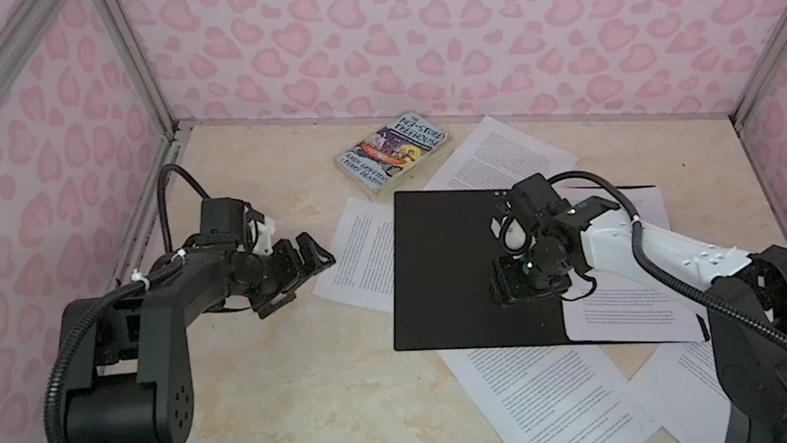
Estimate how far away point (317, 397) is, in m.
0.882
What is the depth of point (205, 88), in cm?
121.0
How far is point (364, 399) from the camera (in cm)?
87.7
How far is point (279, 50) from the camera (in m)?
1.141
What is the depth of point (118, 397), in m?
0.475
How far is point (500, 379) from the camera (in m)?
0.890
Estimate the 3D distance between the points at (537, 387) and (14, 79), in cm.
83.0
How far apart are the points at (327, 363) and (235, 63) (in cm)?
60.0
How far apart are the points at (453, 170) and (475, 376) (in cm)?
40.3
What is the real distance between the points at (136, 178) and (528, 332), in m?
0.791
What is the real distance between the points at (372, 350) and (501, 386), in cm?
20.2
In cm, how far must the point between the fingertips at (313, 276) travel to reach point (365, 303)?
9.5
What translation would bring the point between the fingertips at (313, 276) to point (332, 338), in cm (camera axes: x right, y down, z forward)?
3.4, 9.3, -2.1
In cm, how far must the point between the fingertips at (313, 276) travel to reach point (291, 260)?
11.1
